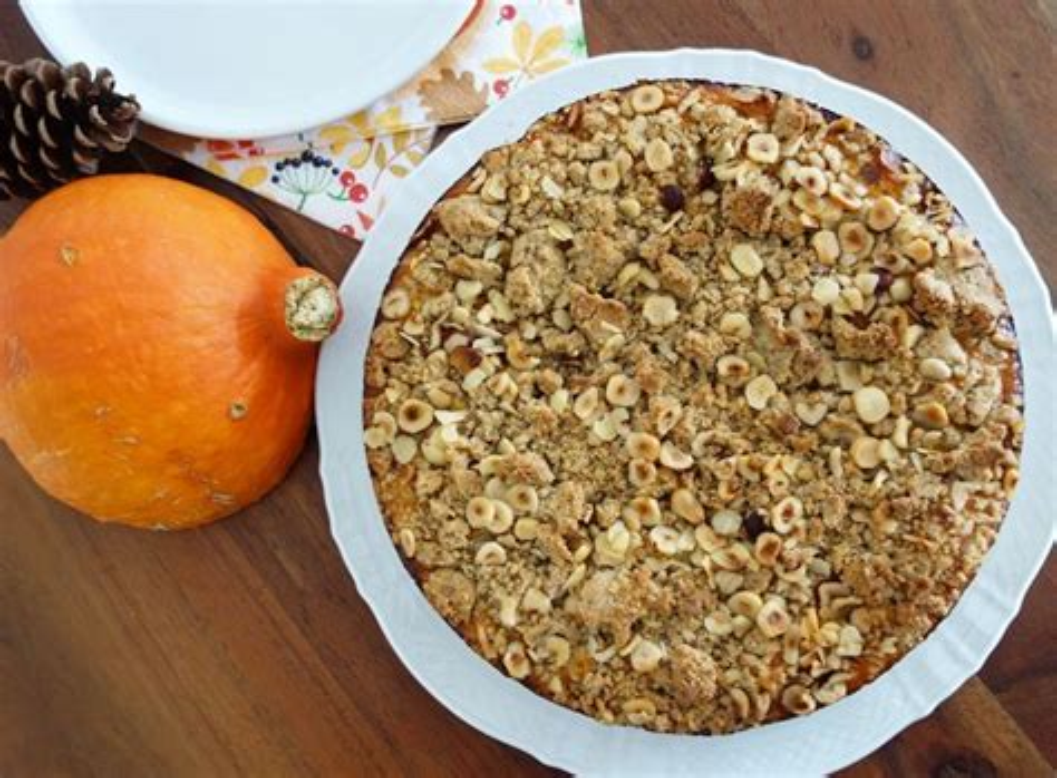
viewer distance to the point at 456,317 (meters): 0.768
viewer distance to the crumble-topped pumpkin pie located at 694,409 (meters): 0.759
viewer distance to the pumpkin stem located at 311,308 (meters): 0.796
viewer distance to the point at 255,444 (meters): 0.824
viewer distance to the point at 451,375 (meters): 0.771
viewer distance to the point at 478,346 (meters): 0.767
